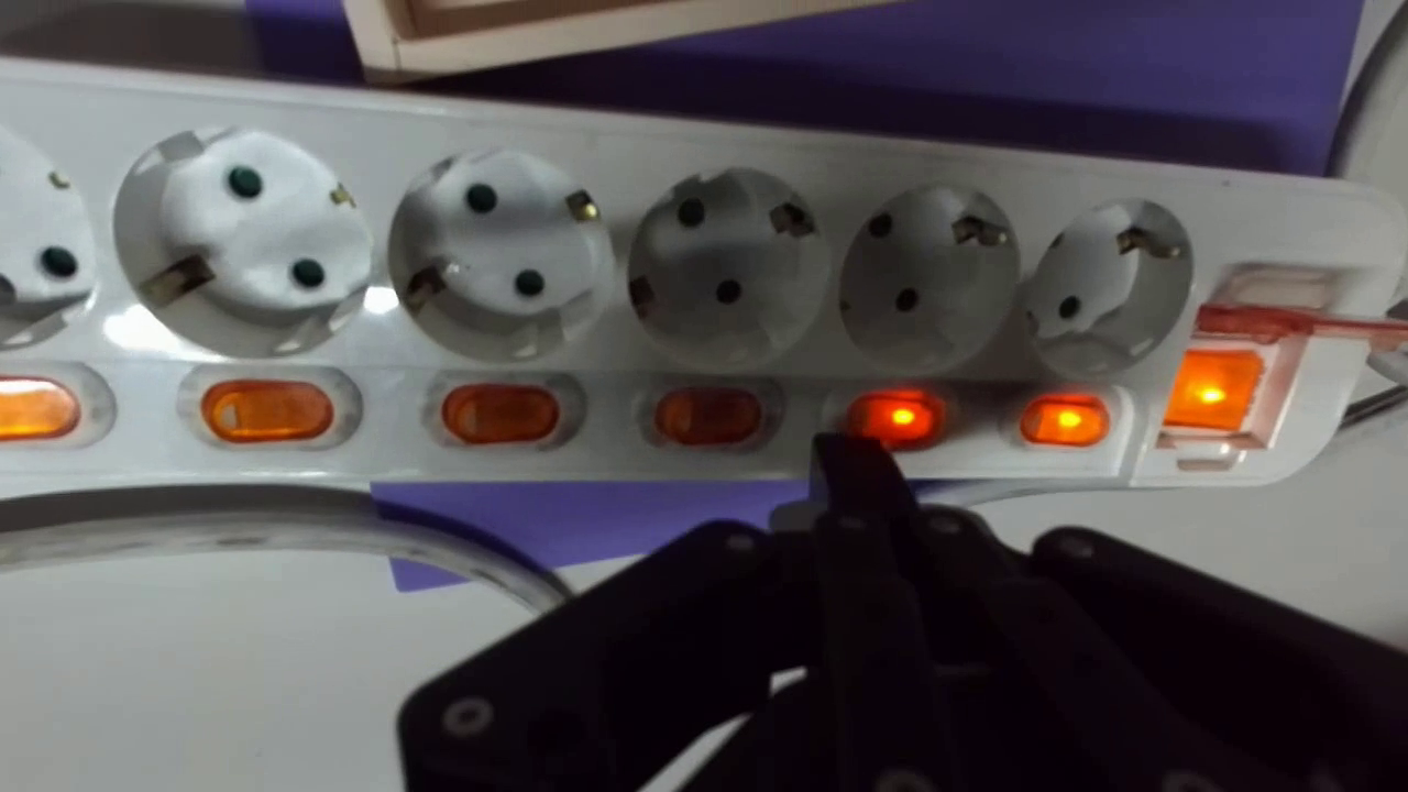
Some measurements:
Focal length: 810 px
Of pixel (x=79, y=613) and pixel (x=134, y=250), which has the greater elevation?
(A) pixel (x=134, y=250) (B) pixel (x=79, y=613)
(A)
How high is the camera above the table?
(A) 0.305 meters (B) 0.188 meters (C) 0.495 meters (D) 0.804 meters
(B)
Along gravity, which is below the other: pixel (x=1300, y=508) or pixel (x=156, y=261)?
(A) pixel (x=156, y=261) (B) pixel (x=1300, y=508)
(B)
